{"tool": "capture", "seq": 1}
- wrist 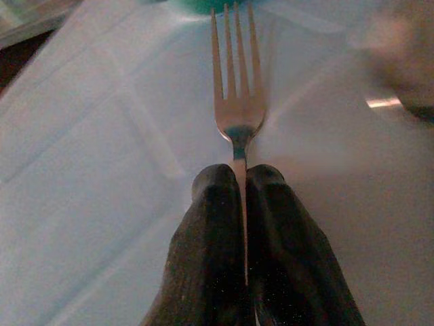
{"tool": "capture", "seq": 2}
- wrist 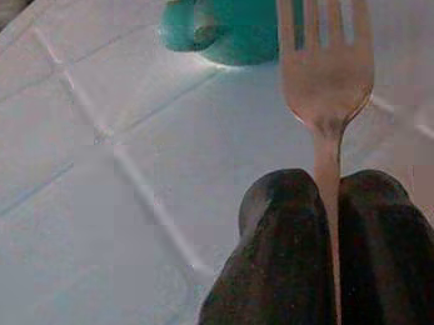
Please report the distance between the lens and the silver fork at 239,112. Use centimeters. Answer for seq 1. 12.9 centimetres.
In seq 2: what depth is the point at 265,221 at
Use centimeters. 7.6 centimetres.
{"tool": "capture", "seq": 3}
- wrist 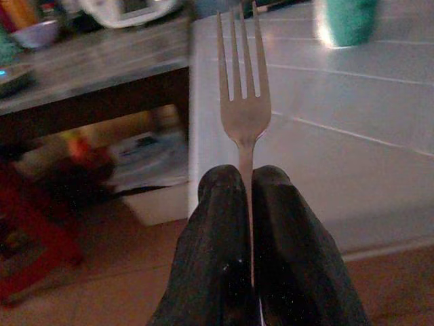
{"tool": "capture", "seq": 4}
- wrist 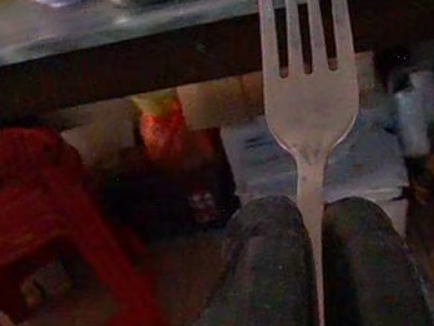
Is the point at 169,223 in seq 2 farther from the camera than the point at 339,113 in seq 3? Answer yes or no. No.
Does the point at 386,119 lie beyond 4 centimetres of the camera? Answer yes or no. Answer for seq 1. Yes.
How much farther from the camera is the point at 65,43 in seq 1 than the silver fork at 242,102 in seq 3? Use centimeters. 13.4 centimetres.
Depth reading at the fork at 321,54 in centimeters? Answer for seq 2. 12.1 centimetres.
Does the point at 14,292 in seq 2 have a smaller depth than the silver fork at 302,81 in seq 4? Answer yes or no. No.
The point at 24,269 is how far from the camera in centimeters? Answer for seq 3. 96.1 centimetres.
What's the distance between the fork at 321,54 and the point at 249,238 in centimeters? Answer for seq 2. 6.3 centimetres.
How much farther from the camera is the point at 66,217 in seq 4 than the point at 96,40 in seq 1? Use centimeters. 67.7 centimetres.
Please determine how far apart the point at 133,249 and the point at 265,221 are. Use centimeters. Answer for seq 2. 11.8 centimetres.
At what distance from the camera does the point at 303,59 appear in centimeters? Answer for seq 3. 36.7 centimetres.
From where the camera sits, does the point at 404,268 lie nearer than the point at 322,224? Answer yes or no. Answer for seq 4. Yes.
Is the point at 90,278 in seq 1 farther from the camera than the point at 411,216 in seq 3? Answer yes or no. No.
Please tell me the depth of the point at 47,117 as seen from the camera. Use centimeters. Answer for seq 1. 18.6 centimetres.
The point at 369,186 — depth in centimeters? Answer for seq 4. 96.5 centimetres.
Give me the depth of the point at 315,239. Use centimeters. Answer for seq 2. 7.2 centimetres.
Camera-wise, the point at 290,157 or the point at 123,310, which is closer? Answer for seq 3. The point at 290,157.
